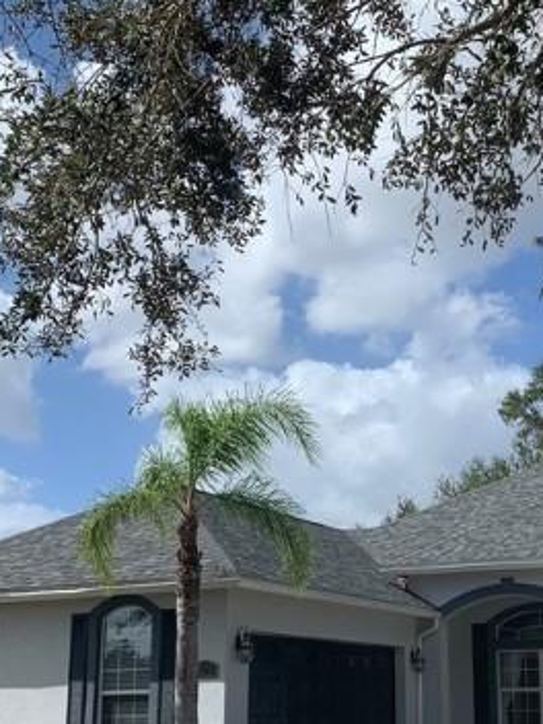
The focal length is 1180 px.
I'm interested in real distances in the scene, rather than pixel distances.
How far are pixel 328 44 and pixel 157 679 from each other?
11.1 metres

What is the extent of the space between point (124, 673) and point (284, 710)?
7.96 feet

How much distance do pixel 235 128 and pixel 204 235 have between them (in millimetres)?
762

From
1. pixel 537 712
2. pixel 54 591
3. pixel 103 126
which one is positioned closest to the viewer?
pixel 103 126

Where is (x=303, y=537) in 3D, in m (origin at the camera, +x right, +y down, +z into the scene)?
(0.41, 2.28, 15.23)

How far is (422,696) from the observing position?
818 inches

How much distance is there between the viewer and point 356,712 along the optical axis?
62.8 feet

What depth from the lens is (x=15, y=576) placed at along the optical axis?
1910 centimetres

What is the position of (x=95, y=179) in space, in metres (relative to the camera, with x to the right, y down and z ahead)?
(-1.10, -1.14, 7.76)

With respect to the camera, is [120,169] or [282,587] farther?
[282,587]

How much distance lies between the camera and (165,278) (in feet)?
28.2

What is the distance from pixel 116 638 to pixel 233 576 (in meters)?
2.92

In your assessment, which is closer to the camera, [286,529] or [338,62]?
[338,62]

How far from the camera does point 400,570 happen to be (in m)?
21.2

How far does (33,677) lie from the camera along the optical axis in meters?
18.3

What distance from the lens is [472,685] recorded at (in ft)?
71.3

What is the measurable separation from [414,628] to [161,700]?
5.92 metres

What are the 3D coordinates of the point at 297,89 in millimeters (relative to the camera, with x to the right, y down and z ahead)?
(189, -1858, 8331)

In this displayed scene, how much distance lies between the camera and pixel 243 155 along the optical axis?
839 cm

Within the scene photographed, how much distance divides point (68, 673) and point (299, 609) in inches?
140

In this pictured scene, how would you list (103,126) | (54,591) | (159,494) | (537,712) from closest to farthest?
1. (103,126)
2. (159,494)
3. (54,591)
4. (537,712)

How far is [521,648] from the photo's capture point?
21.5 m

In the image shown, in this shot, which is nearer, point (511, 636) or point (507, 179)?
point (507, 179)
